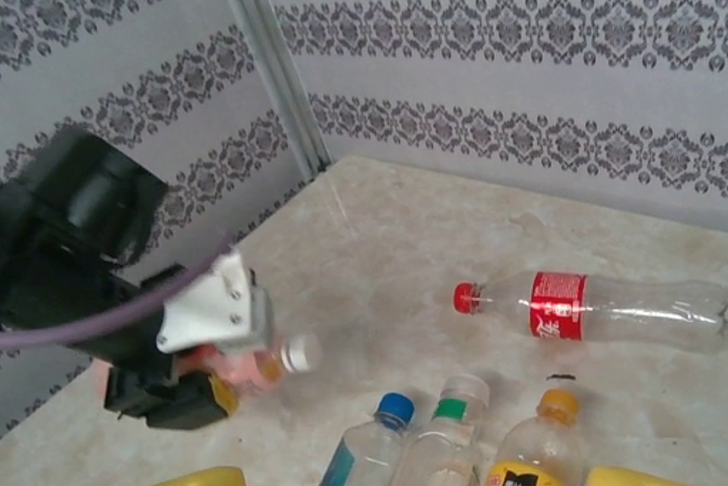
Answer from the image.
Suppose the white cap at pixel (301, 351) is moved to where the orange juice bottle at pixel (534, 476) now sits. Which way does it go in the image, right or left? right
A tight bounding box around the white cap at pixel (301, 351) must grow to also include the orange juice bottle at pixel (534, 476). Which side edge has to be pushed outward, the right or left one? right
